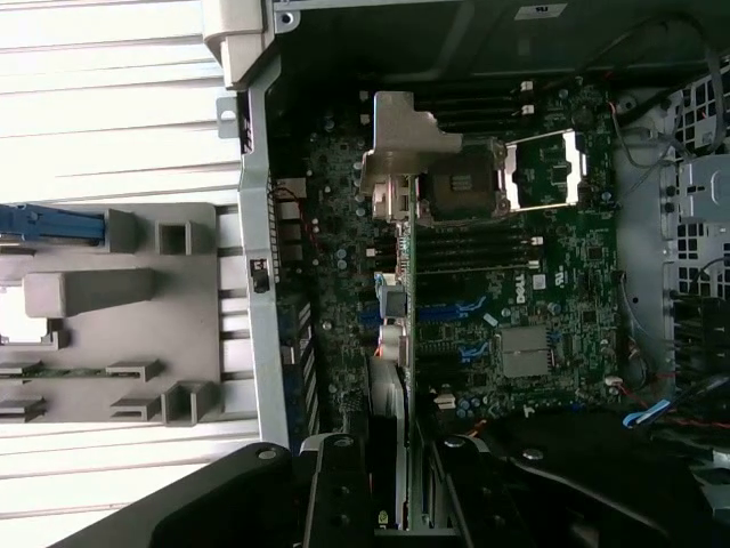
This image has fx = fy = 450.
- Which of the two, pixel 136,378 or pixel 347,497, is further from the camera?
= pixel 136,378
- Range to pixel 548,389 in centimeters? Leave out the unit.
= 41.9
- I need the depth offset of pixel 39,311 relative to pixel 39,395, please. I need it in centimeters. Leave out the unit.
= -14.1
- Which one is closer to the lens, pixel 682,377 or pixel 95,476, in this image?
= pixel 682,377
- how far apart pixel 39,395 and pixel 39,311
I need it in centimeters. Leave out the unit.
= 19.7
